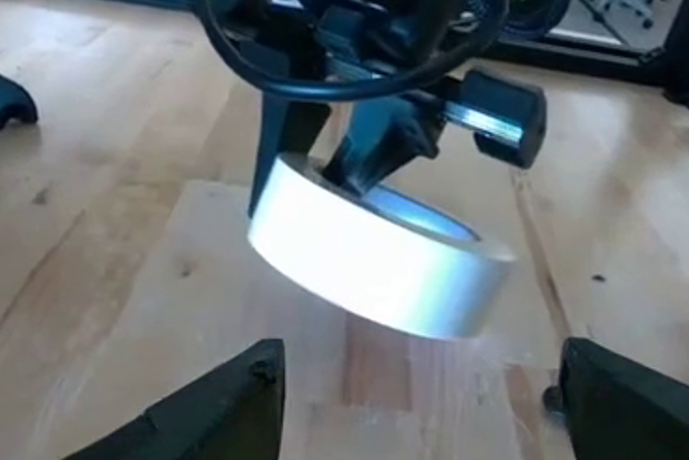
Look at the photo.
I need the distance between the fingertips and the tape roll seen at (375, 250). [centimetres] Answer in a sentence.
The separation between the fingertips and the tape roll seen at (375, 250) measures 10.9 cm.
